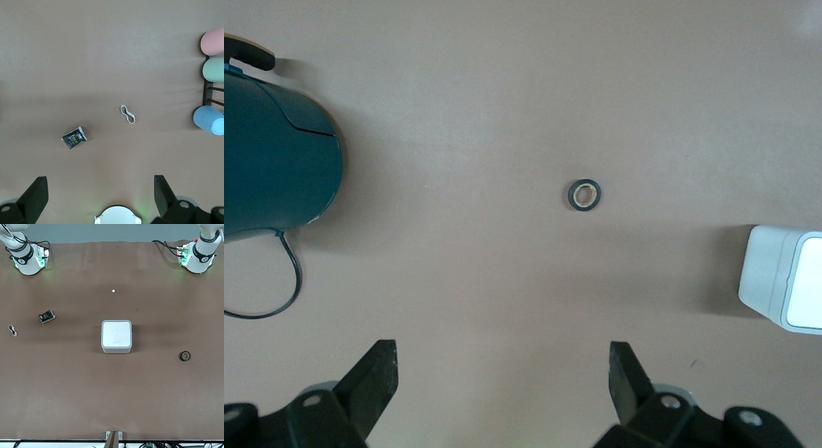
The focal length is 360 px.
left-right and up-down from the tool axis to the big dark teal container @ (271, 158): left: 294 mm; up: 121 mm
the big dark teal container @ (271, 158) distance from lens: 428 mm
